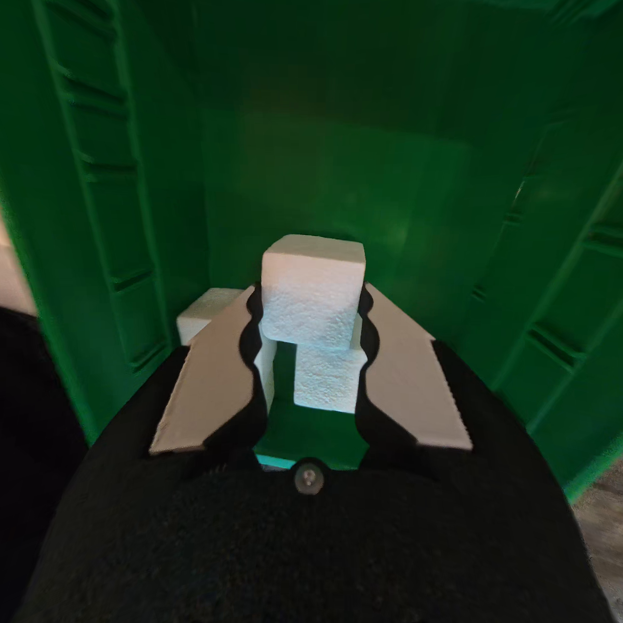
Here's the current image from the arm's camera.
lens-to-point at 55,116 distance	0.083 meters.
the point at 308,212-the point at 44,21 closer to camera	The point at 44,21.
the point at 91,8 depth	0.086 meters.
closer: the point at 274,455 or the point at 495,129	The point at 495,129.
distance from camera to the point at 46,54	0.077 meters.
